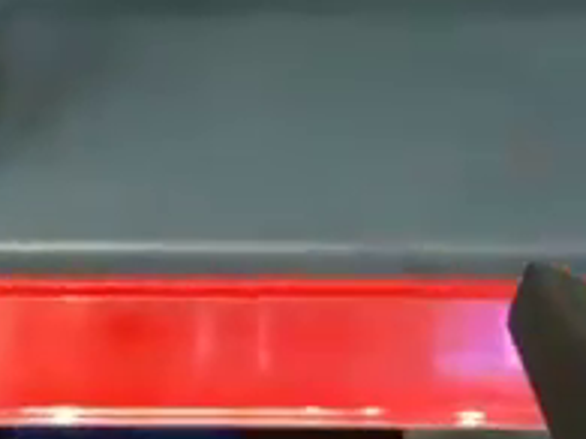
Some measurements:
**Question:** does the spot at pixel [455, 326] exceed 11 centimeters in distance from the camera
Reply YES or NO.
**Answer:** YES

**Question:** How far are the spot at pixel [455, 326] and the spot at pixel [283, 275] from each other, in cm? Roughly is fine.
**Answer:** Estimated: 5 centimeters.

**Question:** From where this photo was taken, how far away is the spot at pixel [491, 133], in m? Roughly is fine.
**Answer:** Estimated at 0.32 meters.

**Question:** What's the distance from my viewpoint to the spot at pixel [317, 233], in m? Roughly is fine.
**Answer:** Roughly 0.27 meters from the viewpoint.

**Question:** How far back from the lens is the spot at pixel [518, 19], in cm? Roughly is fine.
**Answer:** Roughly 39 centimeters from the viewpoint.

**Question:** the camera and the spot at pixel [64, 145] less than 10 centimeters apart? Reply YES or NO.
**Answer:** NO

